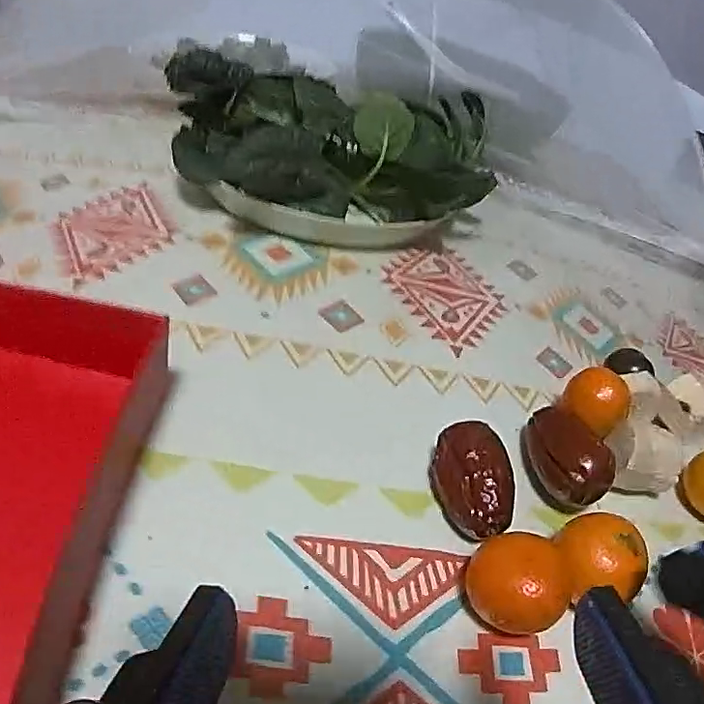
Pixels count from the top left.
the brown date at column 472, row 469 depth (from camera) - 21 centimeters
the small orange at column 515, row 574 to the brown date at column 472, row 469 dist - 4 centimeters
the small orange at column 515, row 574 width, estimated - 3 centimeters
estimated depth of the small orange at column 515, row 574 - 18 centimeters
